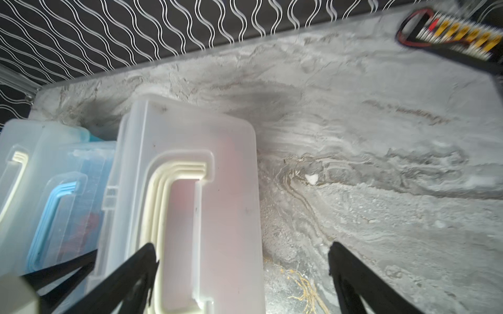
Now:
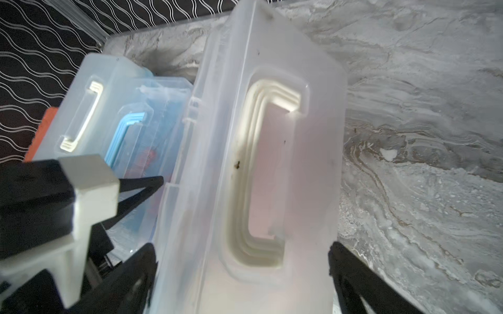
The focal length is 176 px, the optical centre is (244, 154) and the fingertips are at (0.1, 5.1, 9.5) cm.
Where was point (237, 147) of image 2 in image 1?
[142, 236]
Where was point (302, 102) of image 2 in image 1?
[208, 170]
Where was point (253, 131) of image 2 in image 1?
[157, 215]
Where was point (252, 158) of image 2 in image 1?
[159, 239]
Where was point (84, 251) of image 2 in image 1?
out of view
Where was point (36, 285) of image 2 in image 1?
out of view
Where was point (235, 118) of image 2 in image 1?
[134, 215]
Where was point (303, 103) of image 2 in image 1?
[209, 170]
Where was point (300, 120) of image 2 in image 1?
[207, 186]
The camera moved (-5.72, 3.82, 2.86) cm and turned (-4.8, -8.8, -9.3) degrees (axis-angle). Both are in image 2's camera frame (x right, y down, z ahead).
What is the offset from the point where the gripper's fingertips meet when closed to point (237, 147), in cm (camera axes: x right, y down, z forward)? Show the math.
In image 1: (142, 236)
Lens distortion: small
With the camera's turn undone = (142, 236) rotated by (4.8, 8.8, 9.3) degrees = (168, 200)
Shift in x = 168 - 237 = -69 px
Pixels from centre = 168 - 244 = -76 px
Depth = (focal length · move right - pixels from centre · move ahead) / shift = (176 · (-5.72) - (-76) · 2.86) / (-69) = (-1006.72 - (-217.36)) / (-69) = -789.36 / (-69) = 11.4 cm
Right of the camera = (x - centre x) · depth / focal length = (237 - 244) · 11.4 / 176 = -0.5 cm
Down from the camera = (y - centre y) · depth / focal length = (147 - 154) · 11.4 / 176 = -0.5 cm
Offset = (right, down, depth) - fingertips = (-0.5, -0.5, 11.4) - (0.1, 5.1, 9.5) = (-0.6, -5.6, 1.9) cm
Between the fingers? no
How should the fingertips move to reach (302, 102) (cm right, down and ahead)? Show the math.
In image 1: (208, 170)
Lens distortion: small
With the camera's turn undone = (208, 170) rotated by (4.8, 8.8, 9.3) degrees = (235, 151)
Shift in x = 235 - 302 = -67 px
Pixels from centre = 235 - 244 = -9 px
Depth = (focal length · move right - pixels from centre · move ahead) / shift = (176 · (-5.72) - (-9) · 2.86) / (-67) = (-1006.72 - (-25.74)) / (-67) = -980.98 / (-67) = 14.6 cm
Right of the camera ≈ 4.9 cm
Down from the camera ≈ -4.0 cm
Offset = (right, down, depth) - fingertips = (4.9, -4.0, 14.6) - (0.1, 5.1, 9.5) = (4.8, -9.1, 5.1) cm
Between the fingers? no
